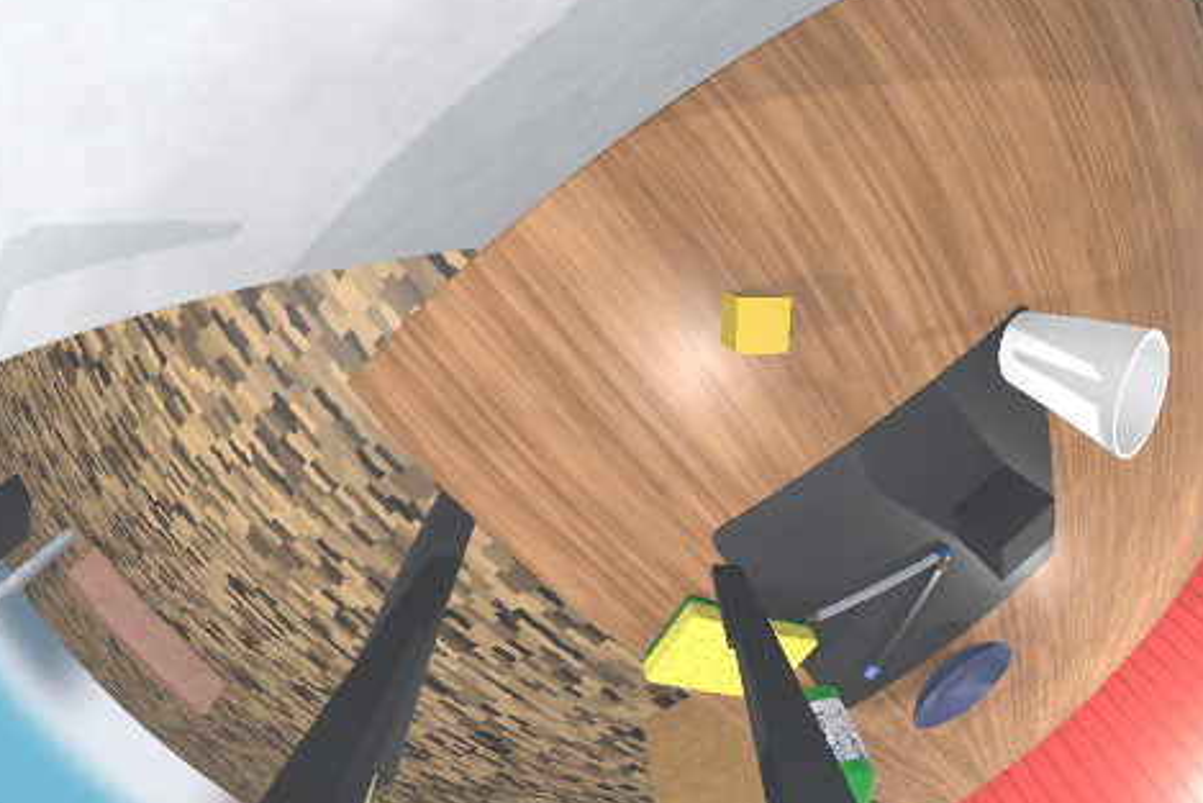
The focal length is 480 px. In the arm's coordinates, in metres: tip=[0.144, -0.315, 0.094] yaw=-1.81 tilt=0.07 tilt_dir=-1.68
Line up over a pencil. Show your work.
Pencil: at (878, 586)
Where the gripper would land: (584, 421)
Offset right in the image ≈ 0.218 m
Offset up in the image ≈ -0.139 m
Image right, in the arm's axes = (cos(yaw), sin(yaw)) = (cos(-1.81), sin(-1.81)) = (-0.237, -0.972)
Image up, in the arm's axes = (-sin(yaw), cos(yaw)) = (0.972, -0.237)
Move = offset right · image right + offset up · image up = 0.218 · (-0.237, -0.972) + (-0.139) · (0.972, -0.237) = (-0.187, -0.179) m
Target = tip + move = (0.144, -0.315) + (-0.187, -0.179) = (-0.043, -0.494) m
Distance to move = √((-0.187)² + (-0.179)²) = 0.259 m
Lined up to begin with (within 0.02 m)? 0.259 ≥ 0.02, so no
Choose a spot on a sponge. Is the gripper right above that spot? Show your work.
Sponge: at (704, 647)
Where the gripper would land: (584, 421)
Offset right in the image ≈ 0.076 m
Offset up in the image ≈ -0.156 m
Image right, in the arm's axes = (cos(yaw), sin(yaw)) = (cos(-1.81), sin(-1.81)) = (-0.237, -0.972)
Image up, in the arm's axes = (-sin(yaw), cos(yaw)) = (0.972, -0.237)
Move = offset right · image right + offset up · image up = 0.076 · (-0.237, -0.972) + (-0.156) · (0.972, -0.237) = (-0.170, -0.037) m
Target = tip + move = (0.144, -0.315) + (-0.170, -0.037) = (-0.026, -0.352) m
Distance to move = √((-0.170)² + (-0.037)²) = 0.174 m
Lined up (within 0.02 m)? 0.174 ≥ 0.02, so no
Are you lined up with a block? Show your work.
Block: at (755, 321)
Where the gripper would land: (584, 421)
Offset right in the image ≈ 0.081 m
Offset up in the image ≈ 0.060 m
Image right, in the arm's axes = (cos(yaw), sin(yaw)) = (cos(-1.81), sin(-1.81)) = (-0.237, -0.972)
Image up, in the arm's axes = (-sin(yaw), cos(yaw)) = (0.972, -0.237)
Move = offset right · image right + offset up · image up = 0.081 · (-0.237, -0.972) + 0.060 · (0.972, -0.237) = (0.039, -0.093) m
Target = tip + move = (0.144, -0.315) + (0.039, -0.093) = (0.183, -0.408) m
Distance to move = √(0.039² + (-0.093)²) = 0.101 m
Lined up (within 0.02 m)? 0.101 ≥ 0.02, so no
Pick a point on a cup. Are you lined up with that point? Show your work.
Cup: at (1091, 373)
Where the gripper would land: (584, 421)
Offset right in the image ≈ 0.276 m
Offset up in the image ≈ 0.053 m
Image right, in the arm's axes = (cos(yaw), sin(yaw)) = (cos(-1.81), sin(-1.81)) = (-0.237, -0.972)
Image up, in the arm's axes = (-sin(yaw), cos(yaw)) = (0.972, -0.237)
Move = offset right · image right + offset up · image up = 0.276 · (-0.237, -0.972) + 0.053 · (0.972, -0.237) = (-0.014, -0.281) m
Target = tip + move = (0.144, -0.315) + (-0.014, -0.281) = (0.130, -0.596) m
Distance to move = √((-0.014)² + (-0.281)²) = 0.281 m
Lined up (within 0.02 m)? 0.281 ≥ 0.02, so no
